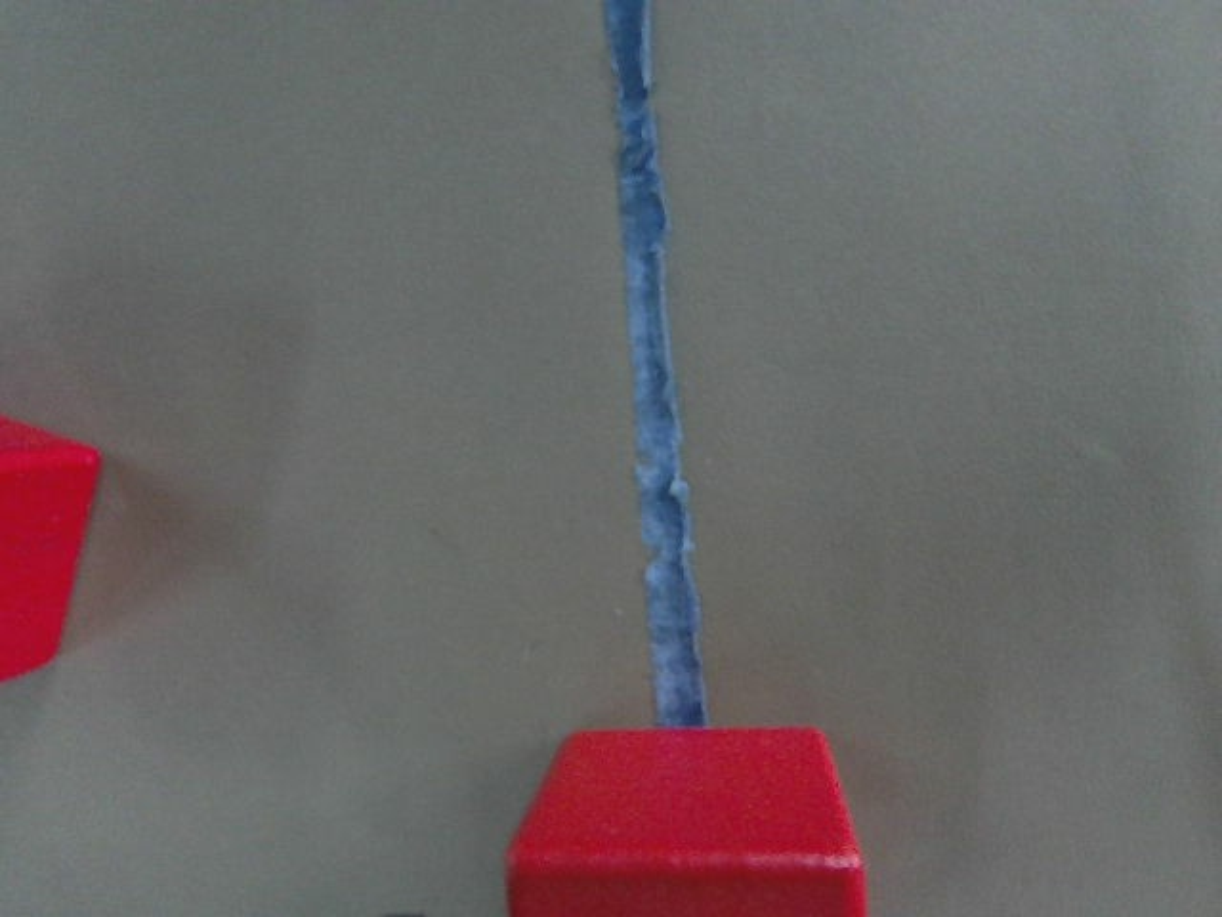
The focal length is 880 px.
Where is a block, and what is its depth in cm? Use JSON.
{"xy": [652, 822], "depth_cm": 13.0}
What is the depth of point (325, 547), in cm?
18.0
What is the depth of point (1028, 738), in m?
0.164
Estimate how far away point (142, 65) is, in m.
0.179
